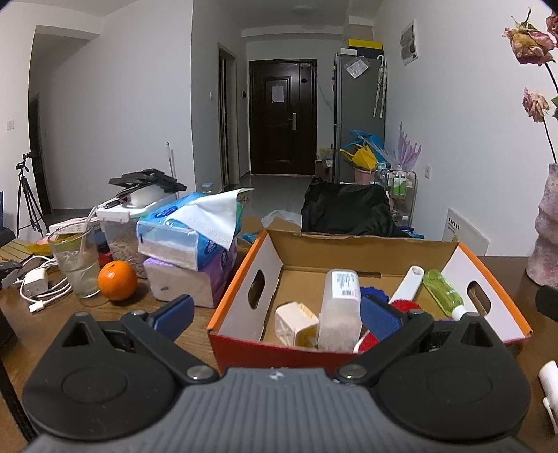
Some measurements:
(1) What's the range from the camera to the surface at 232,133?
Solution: Looks like 3770mm.
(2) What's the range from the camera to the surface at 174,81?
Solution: Looks like 2192mm.
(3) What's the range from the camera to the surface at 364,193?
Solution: Looks like 1408mm.
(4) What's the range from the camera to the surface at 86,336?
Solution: Looks like 74mm.
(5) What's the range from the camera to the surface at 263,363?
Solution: Looks like 209mm.
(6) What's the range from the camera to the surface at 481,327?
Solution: Looks like 73mm.
